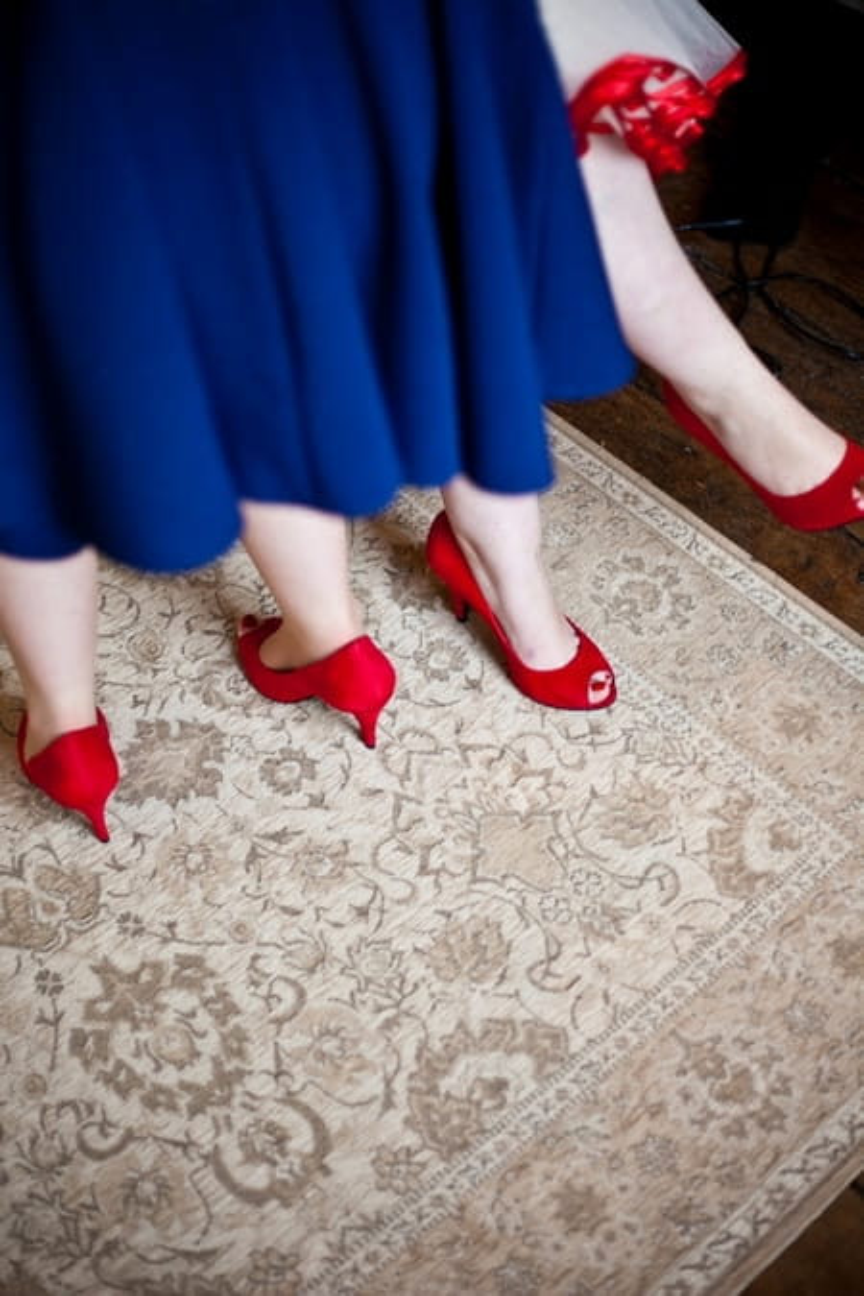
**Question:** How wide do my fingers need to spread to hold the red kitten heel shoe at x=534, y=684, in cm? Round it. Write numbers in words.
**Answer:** Six centimetres

